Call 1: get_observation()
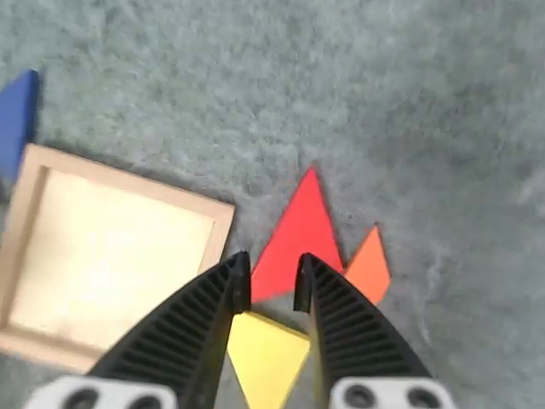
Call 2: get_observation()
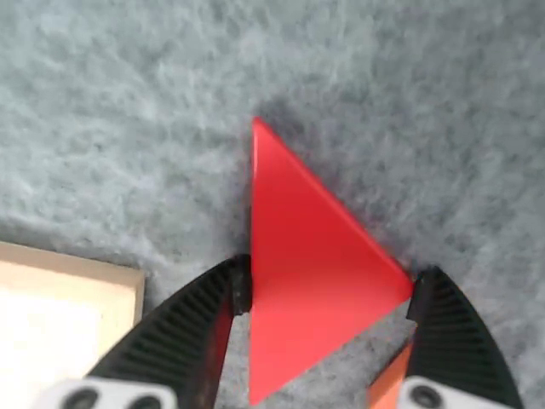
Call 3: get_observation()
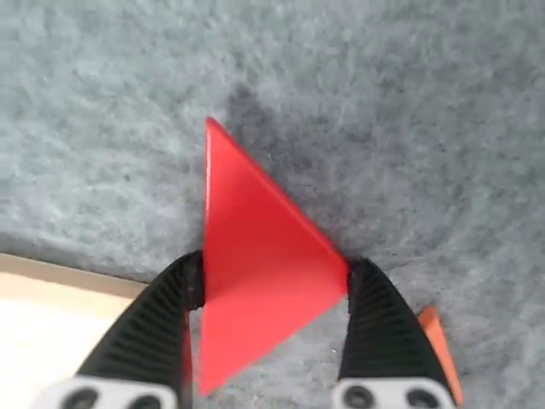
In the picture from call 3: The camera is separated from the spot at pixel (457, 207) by 12 centimetres.
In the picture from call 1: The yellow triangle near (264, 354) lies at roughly 23 centimetres from the camera.
